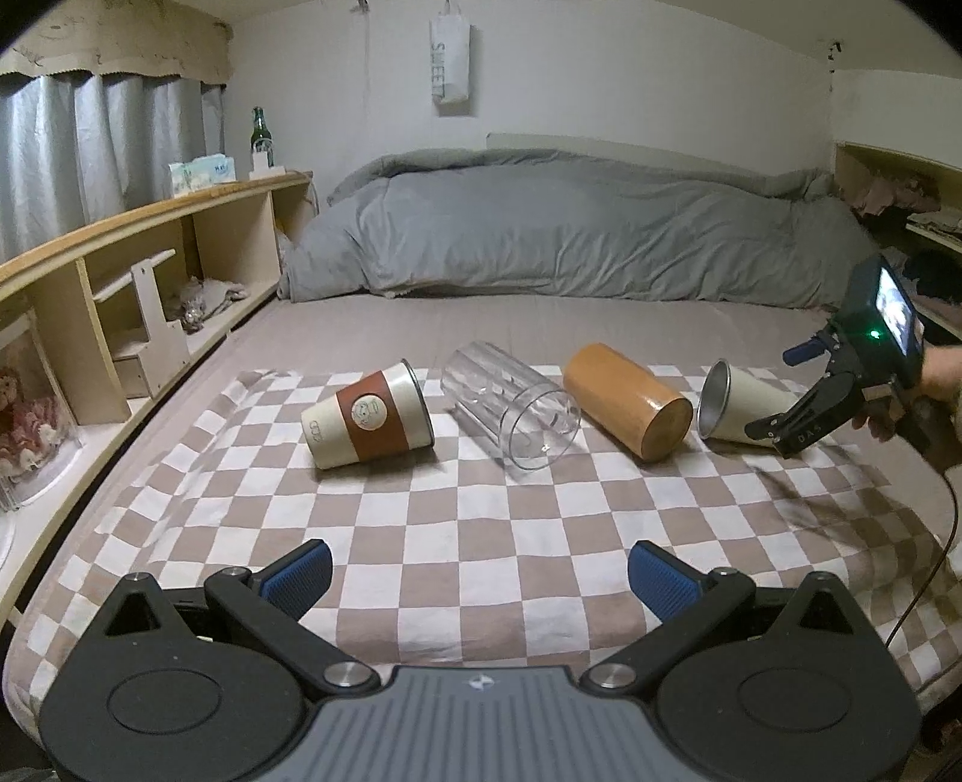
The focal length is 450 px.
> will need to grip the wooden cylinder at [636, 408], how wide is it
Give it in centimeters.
The estimated width of the wooden cylinder at [636, 408] is 6.7 centimeters.
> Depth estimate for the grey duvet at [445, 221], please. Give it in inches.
From the lens, the grey duvet at [445, 221] is about 38.7 inches away.
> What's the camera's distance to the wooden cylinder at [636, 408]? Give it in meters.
The distance from the camera to the wooden cylinder at [636, 408] is 0.371 meters.
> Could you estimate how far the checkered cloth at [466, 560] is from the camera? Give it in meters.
The distance from the camera to the checkered cloth at [466, 560] is 0.306 meters.
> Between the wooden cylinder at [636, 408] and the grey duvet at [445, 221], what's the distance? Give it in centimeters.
The 3D distance between the wooden cylinder at [636, 408] and the grey duvet at [445, 221] comes to 81.4 centimeters.
